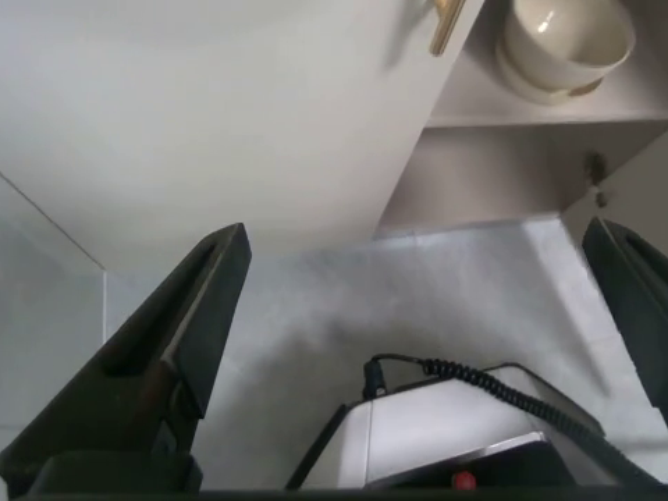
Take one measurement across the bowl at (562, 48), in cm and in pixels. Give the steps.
Actual span ≈ 14.6 cm
Endpoints: (501, 48), (632, 48)
Apparent span = 632 - 501 = 131 px
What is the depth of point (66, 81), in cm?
34.3
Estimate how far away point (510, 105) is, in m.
0.54
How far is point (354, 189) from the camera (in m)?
0.60
